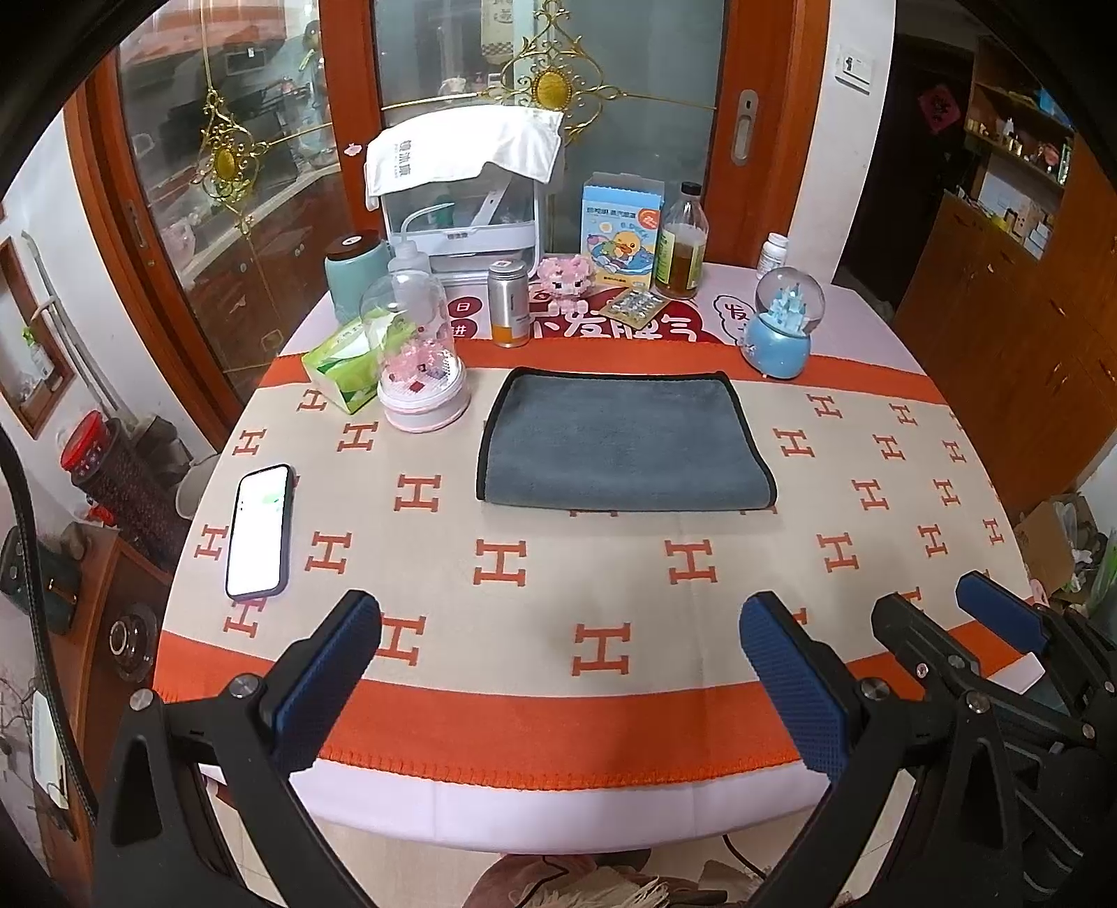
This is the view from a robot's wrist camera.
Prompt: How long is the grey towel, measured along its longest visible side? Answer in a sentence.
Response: Taking its longest dimension, the grey towel measures about 11.6 inches.

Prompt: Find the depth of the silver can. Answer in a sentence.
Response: Measured from the camera, the silver can is 20.1 inches away.

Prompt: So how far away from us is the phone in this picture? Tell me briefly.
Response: The depth at the phone is 13.7 inches.

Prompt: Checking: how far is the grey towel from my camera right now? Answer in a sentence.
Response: Seen from the camera, the grey towel lies at a depth of 17.7 inches.

